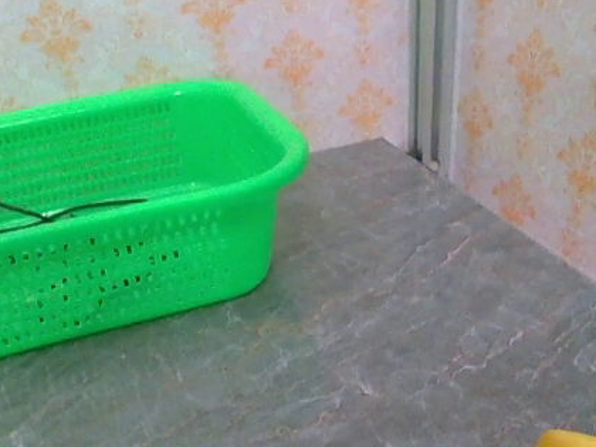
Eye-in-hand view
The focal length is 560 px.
Query: From this vantage point, how far off is the point at (x=324, y=50)?
Result: 560 millimetres
Query: What is the distance between the point at (x=578, y=410) and the point at (x=65, y=148), measured point to point?
Result: 445 millimetres
Query: How far off is the point at (x=65, y=148) from whoever took this picture?
Result: 498 millimetres
Query: From where this photo was taken, how far away is the point at (x=578, y=410)?
Result: 275 millimetres
